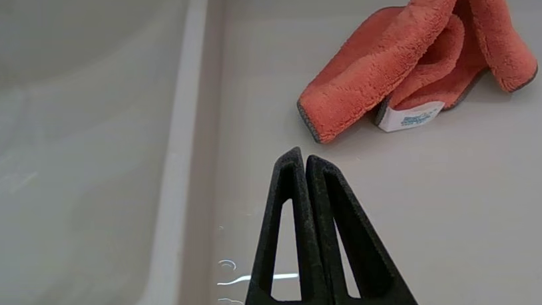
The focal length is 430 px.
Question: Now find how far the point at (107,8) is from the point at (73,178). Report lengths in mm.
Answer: 178

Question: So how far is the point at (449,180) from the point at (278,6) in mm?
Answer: 251

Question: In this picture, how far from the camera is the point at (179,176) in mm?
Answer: 221

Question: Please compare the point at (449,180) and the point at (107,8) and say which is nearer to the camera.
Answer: point at (449,180)

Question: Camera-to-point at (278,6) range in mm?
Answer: 444

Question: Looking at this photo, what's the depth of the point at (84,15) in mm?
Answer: 429

